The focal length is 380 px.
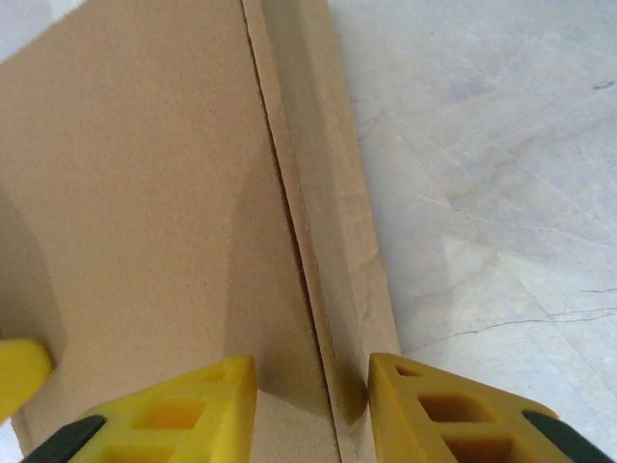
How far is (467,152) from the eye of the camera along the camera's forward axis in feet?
0.390

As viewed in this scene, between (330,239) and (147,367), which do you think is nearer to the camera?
(330,239)

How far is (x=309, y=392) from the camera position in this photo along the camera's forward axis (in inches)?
3.53

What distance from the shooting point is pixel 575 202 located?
0.360ft

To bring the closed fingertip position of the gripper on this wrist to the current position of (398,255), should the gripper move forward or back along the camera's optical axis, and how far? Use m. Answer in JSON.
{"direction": "forward", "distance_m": 0.040}

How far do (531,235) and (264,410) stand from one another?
0.094 m

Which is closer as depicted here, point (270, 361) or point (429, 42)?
point (270, 361)

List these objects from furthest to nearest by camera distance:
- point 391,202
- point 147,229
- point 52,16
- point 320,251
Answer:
point 52,16 > point 391,202 > point 147,229 > point 320,251

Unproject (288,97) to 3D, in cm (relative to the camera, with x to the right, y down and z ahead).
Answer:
(-0.3, -3.1, 8.6)

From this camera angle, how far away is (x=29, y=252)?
0.138 m

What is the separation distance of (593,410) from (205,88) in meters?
0.147

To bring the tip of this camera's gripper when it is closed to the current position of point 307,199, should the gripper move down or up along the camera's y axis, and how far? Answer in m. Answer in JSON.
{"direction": "up", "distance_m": 0.043}

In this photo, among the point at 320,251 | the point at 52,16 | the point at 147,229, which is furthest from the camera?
the point at 52,16

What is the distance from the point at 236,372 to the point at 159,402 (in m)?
0.016

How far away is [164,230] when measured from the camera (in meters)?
0.105

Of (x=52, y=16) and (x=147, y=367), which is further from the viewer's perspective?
(x=52, y=16)

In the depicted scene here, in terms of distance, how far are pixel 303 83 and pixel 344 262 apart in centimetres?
4.6

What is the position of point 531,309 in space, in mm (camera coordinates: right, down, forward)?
(72, 24, 119)

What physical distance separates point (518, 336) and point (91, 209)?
0.142 metres

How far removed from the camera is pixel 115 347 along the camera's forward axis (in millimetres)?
123

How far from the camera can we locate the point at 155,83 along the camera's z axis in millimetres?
98

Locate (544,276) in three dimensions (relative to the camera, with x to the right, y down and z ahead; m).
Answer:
(0.074, 0.013, 0.116)

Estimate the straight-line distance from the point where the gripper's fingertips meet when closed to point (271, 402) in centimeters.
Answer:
1.3

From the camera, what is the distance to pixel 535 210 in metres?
0.114

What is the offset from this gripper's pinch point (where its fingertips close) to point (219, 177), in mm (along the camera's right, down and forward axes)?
(-22, -49, 1)

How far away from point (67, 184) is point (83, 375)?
0.067 m

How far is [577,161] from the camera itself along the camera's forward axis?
0.108m
